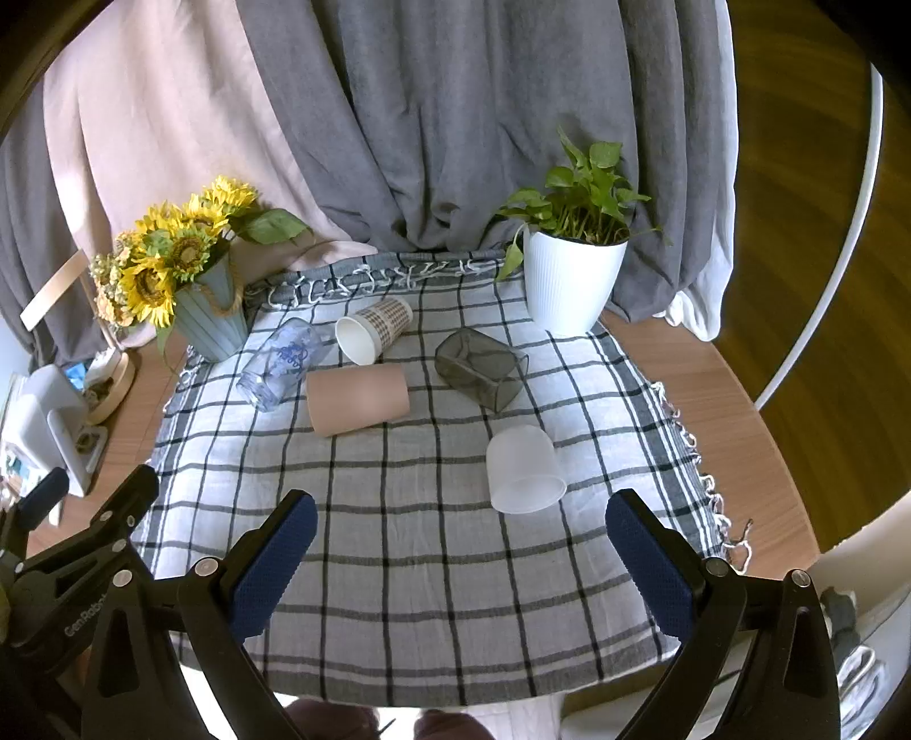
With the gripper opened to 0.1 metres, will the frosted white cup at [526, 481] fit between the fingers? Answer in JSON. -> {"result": true}
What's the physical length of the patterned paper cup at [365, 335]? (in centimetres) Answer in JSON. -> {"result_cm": 11}
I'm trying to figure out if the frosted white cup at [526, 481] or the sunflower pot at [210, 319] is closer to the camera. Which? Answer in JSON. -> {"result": "frosted white cup"}
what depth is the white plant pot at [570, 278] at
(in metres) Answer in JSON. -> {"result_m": 0.41}
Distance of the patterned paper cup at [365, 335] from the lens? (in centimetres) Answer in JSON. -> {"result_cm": 42}
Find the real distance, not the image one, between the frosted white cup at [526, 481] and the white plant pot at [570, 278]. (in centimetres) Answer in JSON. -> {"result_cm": 26}
